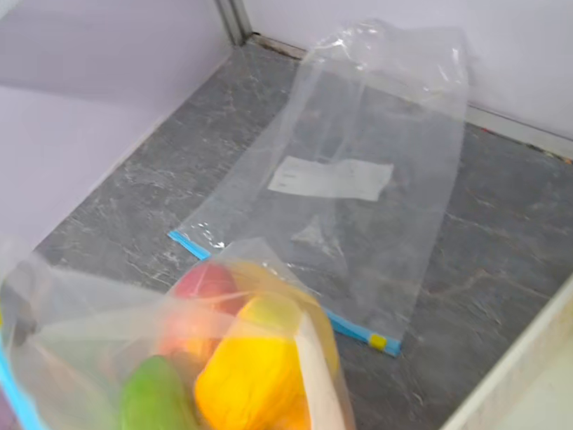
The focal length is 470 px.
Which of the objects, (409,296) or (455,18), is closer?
(409,296)

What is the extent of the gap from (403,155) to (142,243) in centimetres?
31.9

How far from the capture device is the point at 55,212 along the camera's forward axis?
27.63 inches

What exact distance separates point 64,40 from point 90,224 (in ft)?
0.784

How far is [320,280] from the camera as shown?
493mm

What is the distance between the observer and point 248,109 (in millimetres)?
678

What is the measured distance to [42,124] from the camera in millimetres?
640

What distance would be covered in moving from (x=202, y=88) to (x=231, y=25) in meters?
0.117

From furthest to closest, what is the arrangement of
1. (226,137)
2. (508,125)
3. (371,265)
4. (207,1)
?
(207,1)
(226,137)
(508,125)
(371,265)

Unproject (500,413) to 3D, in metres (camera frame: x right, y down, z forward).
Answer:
(0.155, 0.142, 0.391)

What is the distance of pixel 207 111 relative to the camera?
0.701m

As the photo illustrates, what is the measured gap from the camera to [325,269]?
50.1 cm

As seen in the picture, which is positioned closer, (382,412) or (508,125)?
(382,412)

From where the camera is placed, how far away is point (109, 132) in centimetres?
72.0

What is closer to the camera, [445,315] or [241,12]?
[445,315]

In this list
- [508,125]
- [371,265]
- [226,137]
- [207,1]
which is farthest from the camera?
[207,1]

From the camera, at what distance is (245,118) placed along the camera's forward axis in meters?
0.669

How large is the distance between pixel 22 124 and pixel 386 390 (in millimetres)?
563

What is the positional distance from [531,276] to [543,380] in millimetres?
85

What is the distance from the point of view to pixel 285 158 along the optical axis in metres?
0.603

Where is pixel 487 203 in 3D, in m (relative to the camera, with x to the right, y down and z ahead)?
(0.179, -0.006, 0.501)

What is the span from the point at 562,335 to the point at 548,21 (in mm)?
242

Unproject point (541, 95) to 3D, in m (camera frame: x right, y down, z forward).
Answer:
(0.224, -0.099, 0.517)
